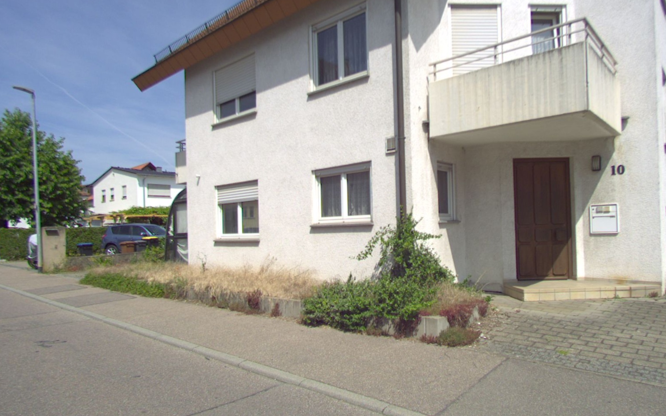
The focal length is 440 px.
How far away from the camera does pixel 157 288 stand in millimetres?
9667

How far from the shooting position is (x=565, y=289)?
262 inches

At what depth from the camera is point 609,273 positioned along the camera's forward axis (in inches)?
285

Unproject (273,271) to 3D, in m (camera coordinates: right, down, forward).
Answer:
(-1.23, 1.28, 9.03)

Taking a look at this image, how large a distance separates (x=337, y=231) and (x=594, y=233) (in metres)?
4.45

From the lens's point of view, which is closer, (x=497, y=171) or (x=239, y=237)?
(x=497, y=171)

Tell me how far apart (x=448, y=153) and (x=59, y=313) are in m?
7.72

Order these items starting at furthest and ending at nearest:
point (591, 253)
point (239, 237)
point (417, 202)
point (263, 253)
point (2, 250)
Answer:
point (2, 250) → point (239, 237) → point (263, 253) → point (591, 253) → point (417, 202)

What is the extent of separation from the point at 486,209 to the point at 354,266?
8.43 feet

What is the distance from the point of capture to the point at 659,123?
6861 millimetres

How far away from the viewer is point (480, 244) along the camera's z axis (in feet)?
25.6

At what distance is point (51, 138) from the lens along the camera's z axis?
27557 millimetres

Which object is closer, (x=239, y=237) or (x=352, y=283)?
(x=352, y=283)

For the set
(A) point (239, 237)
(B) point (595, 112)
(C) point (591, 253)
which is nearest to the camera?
(B) point (595, 112)

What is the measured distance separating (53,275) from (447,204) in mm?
14205

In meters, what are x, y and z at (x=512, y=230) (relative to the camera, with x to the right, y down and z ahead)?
(3.12, 0.39, 7.52)

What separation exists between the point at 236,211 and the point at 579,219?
24.2 feet

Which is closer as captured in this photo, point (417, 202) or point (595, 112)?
point (595, 112)

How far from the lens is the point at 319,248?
8.15 metres

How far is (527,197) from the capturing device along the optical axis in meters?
7.65

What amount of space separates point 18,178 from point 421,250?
85.6ft

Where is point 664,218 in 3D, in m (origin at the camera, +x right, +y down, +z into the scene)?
(5.26, 0.16, 6.80)

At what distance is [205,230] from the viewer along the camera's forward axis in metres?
10.8
